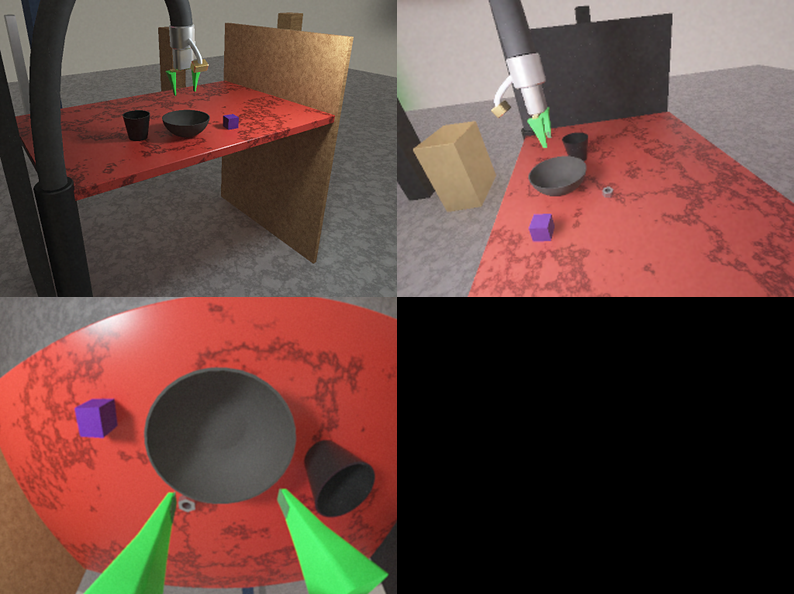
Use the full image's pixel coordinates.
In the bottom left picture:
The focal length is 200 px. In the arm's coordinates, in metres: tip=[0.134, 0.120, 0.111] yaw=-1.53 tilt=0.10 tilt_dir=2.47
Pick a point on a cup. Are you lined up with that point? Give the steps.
Cup: at (342, 484)
Where the gripper would land: (226, 418)
Error right in the picture ~ 0.170 m
Error up in the picture ~ -0.079 m
Picture right, in the arm's axes = (cos(yaw), sin(yaw)) = (cos(-1.53), sin(-1.53)) = (0.041, -0.999)
Picture up, in the arm's axes = (-sin(yaw), cos(yaw)) = (0.999, 0.041)
Move = error right * picture right + error up * picture up = 0.170 * (0.041, -0.999) + (-0.079) * (0.999, 0.041) = (-0.072, -0.173) m
Target = tip + move = (0.134, 0.120) + (-0.072, -0.173) = (0.062, -0.053) m
Distance to move = sqrt((-0.072)**2 + (-0.173)**2) = 0.187 m
Lined up (within 0.02 m)? 0.187 >= 0.02, so no
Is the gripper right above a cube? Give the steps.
Cube: at (96, 418)
Where the gripper would land: (226, 418)
Error right in the picture ~ -0.154 m
Error up in the picture ~ 0.016 m
Picture right, in the arm's axes = (cos(yaw), sin(yaw)) = (cos(-1.53), sin(-1.53)) = (0.041, -0.999)
Picture up, in the arm's axes = (-sin(yaw), cos(yaw)) = (0.999, 0.041)
Move = error right * picture right + error up * picture up = -0.154 * (0.041, -0.999) + 0.016 * (0.999, 0.041) = (0.010, 0.155) m
Target = tip + move = (0.134, 0.120) + (0.010, 0.155) = (0.144, 0.275) m
Distance to move = sqrt(0.010**2 + 0.155**2) = 0.155 m
Lined up (within 0.02 m)? 0.155 >= 0.02, so no
